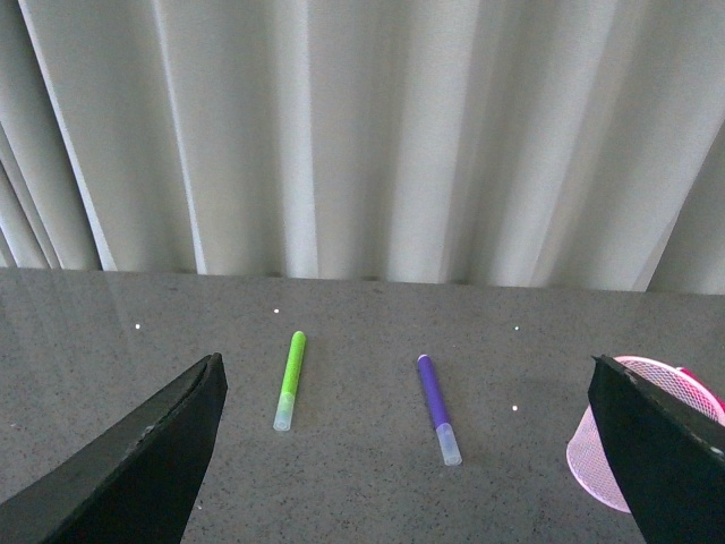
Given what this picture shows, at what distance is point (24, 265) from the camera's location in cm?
65.2

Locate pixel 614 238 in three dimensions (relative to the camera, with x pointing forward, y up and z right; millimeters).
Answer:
(647, 58, 363)

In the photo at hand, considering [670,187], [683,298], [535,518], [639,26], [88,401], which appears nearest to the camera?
[535,518]

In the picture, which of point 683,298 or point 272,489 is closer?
point 272,489

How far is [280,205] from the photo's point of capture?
62.2cm

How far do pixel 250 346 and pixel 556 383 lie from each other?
0.349 metres

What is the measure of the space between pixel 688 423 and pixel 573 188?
0.588 metres

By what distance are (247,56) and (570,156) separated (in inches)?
15.86

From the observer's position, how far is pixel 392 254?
659 mm

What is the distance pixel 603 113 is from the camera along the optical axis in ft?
1.851

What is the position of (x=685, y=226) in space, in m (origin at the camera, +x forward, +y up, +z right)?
(0.636, 0.075, 0.460)

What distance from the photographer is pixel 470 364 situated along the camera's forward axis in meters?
0.519

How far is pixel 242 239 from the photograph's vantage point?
650 millimetres

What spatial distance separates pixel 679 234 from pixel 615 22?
1.080 feet

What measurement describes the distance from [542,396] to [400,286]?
248 mm

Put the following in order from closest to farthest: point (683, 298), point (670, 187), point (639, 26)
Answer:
point (639, 26), point (670, 187), point (683, 298)

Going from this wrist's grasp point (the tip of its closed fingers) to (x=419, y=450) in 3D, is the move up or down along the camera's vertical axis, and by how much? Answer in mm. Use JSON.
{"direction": "down", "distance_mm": 137}

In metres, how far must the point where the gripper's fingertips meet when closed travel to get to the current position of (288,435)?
0.354

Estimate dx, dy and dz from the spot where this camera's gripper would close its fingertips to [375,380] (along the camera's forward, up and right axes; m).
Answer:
(0.388, -0.089, 0.006)

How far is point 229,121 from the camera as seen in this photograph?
553mm

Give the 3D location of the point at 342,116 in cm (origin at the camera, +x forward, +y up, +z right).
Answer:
(53.5, 19.2, -2.3)

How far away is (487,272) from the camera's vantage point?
69.1 centimetres

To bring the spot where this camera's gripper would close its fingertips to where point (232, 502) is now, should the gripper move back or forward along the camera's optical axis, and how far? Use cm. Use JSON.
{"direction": "forward", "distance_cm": 26.3}

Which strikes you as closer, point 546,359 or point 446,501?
point 446,501

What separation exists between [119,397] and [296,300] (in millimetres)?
238

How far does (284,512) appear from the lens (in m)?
0.360

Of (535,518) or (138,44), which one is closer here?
(535,518)
